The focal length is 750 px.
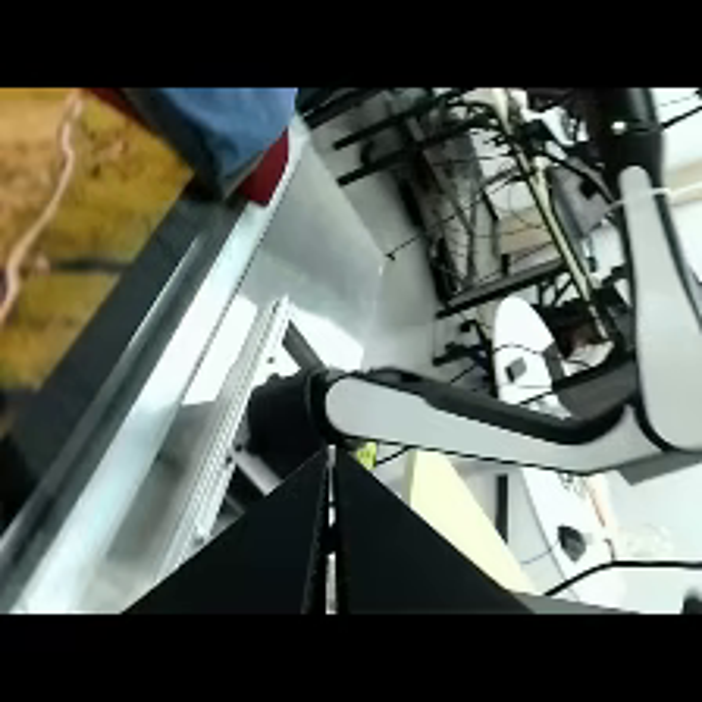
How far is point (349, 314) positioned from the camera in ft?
3.43

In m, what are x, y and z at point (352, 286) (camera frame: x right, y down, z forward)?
(0.037, -0.110, 1.087)

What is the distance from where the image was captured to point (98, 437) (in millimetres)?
593

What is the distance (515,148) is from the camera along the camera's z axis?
2.72 meters

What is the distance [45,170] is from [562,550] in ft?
4.25

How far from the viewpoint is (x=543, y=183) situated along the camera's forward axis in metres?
2.83

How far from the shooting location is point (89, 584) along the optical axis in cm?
12.5

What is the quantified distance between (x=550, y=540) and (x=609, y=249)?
2.23m

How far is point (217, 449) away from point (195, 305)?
15.3 cm

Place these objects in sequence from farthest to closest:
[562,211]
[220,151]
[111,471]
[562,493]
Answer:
[562,211], [562,493], [220,151], [111,471]

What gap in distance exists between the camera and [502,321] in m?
1.72

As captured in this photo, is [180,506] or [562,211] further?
[562,211]

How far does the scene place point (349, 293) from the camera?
1.07m

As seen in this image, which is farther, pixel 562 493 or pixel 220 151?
pixel 562 493

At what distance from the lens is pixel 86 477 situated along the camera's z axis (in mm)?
570

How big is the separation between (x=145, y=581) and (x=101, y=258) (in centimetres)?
27.4

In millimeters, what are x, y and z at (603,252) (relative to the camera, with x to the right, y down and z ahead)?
(1243, -499, 3387)

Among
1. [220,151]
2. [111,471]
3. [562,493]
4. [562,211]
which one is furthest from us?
[562,211]

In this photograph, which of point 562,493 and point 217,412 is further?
point 562,493

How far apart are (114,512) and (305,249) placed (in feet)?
2.89

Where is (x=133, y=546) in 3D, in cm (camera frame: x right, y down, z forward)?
(-3.7, 3.5, 14.4)

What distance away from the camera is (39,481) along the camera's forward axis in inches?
20.96

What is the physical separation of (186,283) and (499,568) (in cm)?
69.4
